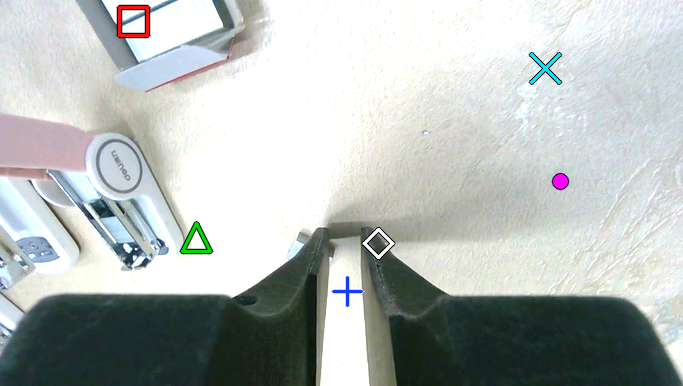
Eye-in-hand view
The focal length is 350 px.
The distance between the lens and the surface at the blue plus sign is 17.1cm.
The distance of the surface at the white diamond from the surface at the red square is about 11.0cm.
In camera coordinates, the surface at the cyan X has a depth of 11.2cm.
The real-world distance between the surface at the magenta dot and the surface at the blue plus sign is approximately 10.3cm.
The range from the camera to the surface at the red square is 11.3cm.
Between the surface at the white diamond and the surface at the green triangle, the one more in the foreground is the surface at the white diamond.
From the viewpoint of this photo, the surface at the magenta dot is 13.0cm away.
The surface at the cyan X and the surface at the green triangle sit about 15.7cm from each other.
